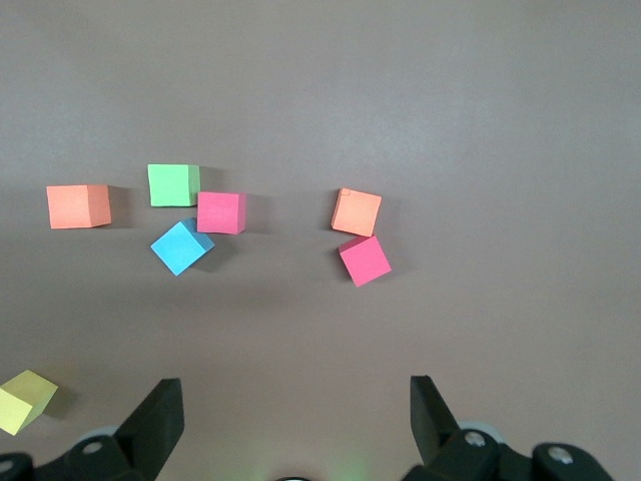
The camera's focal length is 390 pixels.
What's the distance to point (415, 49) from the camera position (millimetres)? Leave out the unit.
589
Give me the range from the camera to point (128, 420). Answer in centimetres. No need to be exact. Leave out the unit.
12
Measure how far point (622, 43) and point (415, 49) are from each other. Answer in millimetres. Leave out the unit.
317
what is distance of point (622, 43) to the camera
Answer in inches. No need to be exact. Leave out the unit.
23
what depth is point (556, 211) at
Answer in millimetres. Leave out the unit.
632
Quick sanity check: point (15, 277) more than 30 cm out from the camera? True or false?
True
